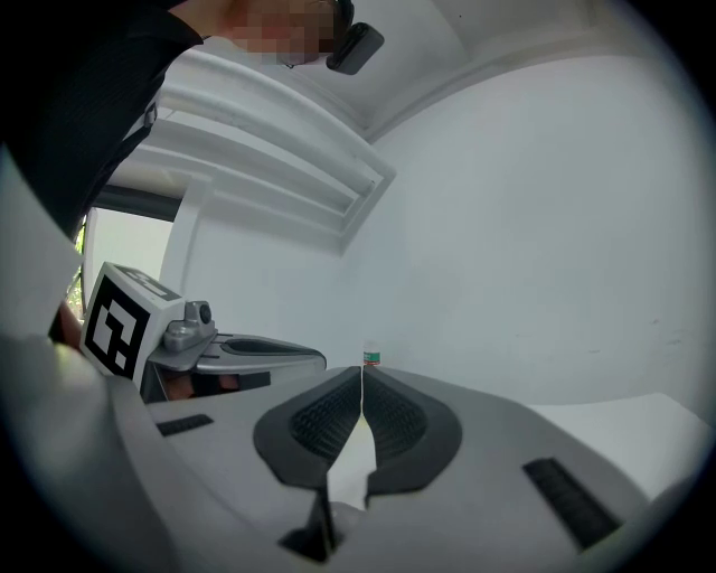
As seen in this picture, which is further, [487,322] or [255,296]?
[255,296]

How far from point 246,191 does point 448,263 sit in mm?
1198

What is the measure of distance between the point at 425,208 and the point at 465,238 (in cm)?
27.5

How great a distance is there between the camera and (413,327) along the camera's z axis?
0.763 meters

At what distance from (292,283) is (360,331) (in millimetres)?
516

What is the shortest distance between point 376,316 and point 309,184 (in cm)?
101.9

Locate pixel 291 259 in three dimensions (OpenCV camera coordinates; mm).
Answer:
(-440, -164, 1025)

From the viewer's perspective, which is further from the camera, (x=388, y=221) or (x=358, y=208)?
(x=358, y=208)

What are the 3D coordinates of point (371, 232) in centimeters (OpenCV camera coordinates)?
(7.2, -34.1, 106.5)

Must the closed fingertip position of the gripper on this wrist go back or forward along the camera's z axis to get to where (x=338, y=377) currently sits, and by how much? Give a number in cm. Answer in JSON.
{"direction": "back", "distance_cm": 2.1}

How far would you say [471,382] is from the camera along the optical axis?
20.78 inches

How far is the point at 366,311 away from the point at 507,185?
37.30 inches

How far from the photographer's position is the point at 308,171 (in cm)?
101.3

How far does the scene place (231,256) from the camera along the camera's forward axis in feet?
2.550

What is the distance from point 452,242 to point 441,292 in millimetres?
226

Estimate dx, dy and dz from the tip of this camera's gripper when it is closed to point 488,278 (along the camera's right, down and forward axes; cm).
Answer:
(48.8, -7.9, 44.5)

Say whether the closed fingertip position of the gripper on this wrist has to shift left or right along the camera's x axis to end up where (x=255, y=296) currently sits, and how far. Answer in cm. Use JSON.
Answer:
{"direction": "left", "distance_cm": 57.4}

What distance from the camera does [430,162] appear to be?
0.791m

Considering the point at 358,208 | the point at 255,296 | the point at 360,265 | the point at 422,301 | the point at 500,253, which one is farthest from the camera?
the point at 358,208

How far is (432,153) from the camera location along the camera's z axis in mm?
783

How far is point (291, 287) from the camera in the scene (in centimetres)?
100.0

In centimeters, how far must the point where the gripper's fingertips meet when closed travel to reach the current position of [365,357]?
29.0

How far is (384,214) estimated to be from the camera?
100.1 cm

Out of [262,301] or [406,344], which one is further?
[262,301]

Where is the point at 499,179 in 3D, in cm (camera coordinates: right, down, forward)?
(58.5, -44.5, 52.7)

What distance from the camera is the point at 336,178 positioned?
102.3 centimetres

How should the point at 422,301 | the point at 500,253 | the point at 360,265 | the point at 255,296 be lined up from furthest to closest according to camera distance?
1. the point at 360,265
2. the point at 255,296
3. the point at 422,301
4. the point at 500,253
